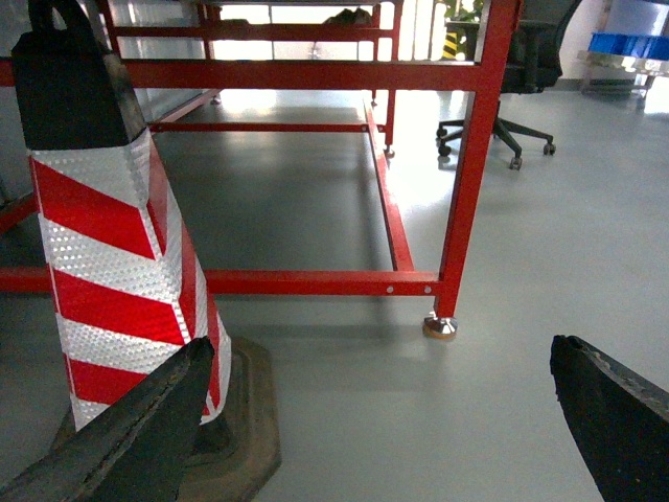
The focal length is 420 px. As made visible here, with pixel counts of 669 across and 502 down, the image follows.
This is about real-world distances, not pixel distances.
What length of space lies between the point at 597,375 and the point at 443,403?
0.766m

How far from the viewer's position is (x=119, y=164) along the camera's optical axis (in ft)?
1.529

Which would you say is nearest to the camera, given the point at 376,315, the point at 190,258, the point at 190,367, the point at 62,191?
the point at 190,367

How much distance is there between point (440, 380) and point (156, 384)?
0.830 metres

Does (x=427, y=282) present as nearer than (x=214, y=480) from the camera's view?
No

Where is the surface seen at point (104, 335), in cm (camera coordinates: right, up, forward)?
(-30.7, -9.8, 53.7)

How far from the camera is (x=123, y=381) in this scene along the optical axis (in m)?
0.569

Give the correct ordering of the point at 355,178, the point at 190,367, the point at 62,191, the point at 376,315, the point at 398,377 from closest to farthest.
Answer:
the point at 190,367 → the point at 62,191 → the point at 398,377 → the point at 376,315 → the point at 355,178

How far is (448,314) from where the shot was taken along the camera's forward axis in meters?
0.930

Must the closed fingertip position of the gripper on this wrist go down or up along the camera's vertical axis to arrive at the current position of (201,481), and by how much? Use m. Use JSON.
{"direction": "down", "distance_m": 0.311}

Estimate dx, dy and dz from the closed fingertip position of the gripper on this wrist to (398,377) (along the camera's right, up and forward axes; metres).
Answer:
(0.106, -0.216, 0.750)

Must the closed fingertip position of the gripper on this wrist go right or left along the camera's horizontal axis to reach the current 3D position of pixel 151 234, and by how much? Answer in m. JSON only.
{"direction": "left", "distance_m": 0.239}

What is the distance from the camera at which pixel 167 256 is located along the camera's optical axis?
0.529 meters

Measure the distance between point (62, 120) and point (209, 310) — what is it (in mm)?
333

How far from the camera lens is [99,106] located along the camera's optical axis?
1.452 ft

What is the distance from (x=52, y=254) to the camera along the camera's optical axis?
0.488 metres

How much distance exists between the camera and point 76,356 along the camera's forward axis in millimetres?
544

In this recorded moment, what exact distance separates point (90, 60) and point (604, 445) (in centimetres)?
52.3

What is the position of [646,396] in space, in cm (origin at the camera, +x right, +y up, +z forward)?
(5.8, -2.6, 7.9)

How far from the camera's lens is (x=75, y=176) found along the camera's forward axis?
0.458 meters

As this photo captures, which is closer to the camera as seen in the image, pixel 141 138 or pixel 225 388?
pixel 141 138

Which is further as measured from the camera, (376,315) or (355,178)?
(355,178)

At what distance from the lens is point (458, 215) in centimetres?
79.2

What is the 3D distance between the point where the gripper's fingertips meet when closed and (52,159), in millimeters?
490

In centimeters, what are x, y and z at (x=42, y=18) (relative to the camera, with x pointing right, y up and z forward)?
(-31.1, 25.0, 43.3)

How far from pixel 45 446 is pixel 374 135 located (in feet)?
5.148

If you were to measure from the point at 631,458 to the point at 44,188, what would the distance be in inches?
21.72
